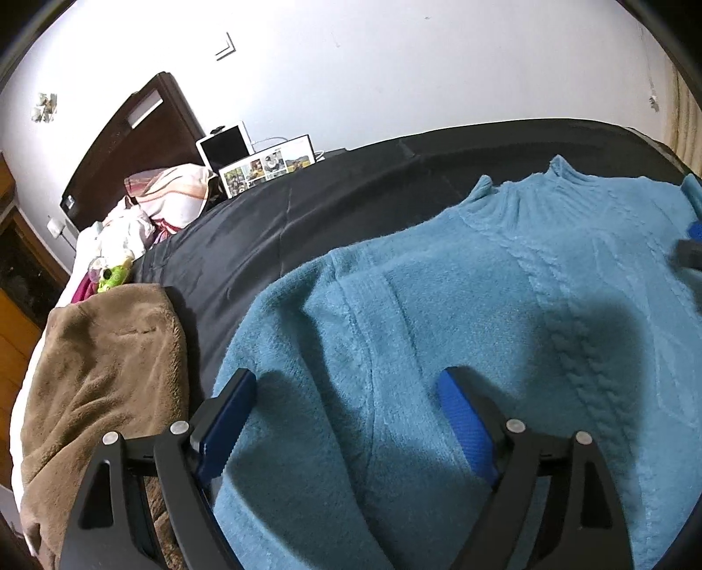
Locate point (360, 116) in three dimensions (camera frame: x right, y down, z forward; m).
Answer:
(0.046, -0.595, 0.724)

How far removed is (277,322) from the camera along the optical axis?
0.445 feet

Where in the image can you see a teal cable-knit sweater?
(460,307)

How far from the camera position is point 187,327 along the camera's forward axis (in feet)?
0.68

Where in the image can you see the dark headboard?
(132, 140)

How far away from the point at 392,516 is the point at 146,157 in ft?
4.65

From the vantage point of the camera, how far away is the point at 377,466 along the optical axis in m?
0.10

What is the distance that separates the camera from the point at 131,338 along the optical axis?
0.20m

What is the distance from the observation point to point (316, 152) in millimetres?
846

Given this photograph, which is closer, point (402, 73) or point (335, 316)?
point (335, 316)

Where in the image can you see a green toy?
(112, 273)

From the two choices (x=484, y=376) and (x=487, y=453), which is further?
(x=484, y=376)

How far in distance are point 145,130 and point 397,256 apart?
128.2 centimetres

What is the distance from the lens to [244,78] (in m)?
0.63

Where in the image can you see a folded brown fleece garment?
(101, 372)

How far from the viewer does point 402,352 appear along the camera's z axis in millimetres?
126

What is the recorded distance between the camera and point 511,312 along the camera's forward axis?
0.12 meters

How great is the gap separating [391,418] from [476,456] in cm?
4.6

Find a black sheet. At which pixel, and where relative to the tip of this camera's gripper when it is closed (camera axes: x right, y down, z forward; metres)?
(272, 228), offset (-0.072, -0.106, 0.121)

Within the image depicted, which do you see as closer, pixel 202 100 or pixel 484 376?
pixel 484 376

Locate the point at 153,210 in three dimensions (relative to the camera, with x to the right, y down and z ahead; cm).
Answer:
(-85.9, -40.1, 93.0)

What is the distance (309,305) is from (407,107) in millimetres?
828
